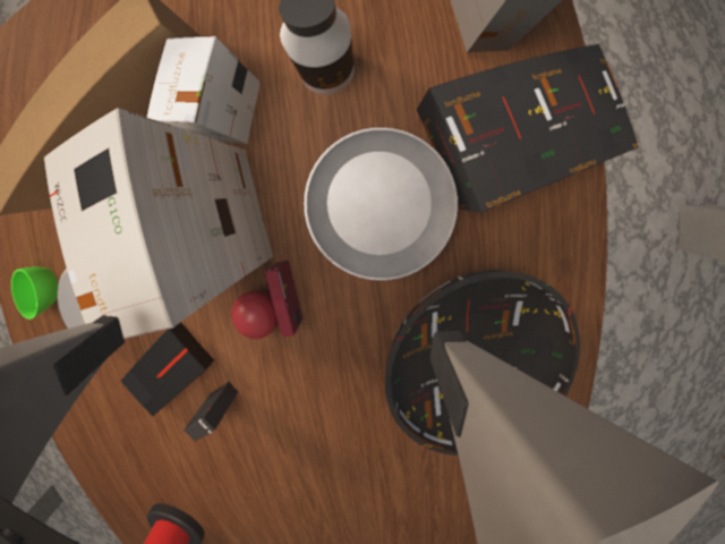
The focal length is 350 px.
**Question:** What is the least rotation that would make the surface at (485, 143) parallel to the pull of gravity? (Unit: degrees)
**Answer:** 90°

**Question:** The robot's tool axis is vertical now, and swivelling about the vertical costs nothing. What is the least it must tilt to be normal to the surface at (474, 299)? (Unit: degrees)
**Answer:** 28°

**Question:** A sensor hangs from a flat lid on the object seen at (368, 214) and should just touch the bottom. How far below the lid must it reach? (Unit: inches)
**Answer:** 1.3 inches

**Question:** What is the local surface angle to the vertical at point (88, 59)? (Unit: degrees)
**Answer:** 90°

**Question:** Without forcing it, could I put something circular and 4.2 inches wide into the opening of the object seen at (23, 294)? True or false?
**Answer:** False

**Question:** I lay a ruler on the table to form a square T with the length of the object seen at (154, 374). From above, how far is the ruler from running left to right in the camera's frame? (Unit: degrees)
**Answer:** 48°

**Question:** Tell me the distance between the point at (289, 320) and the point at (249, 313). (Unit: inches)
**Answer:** 1.2 inches

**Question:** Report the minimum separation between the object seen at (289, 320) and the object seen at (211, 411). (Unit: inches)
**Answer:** 3.7 inches

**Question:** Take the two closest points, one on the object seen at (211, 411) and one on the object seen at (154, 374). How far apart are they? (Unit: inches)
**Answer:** 0.9 inches

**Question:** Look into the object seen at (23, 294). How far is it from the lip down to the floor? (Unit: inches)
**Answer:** 1.6 inches

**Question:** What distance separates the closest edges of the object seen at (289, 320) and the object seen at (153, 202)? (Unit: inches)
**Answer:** 0.2 inches

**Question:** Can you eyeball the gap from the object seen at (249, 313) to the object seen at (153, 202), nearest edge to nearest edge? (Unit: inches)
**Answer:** 0.8 inches

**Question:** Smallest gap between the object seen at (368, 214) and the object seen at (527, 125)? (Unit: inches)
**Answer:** 0.2 inches

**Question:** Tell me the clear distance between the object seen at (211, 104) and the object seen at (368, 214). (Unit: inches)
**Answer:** 2.6 inches

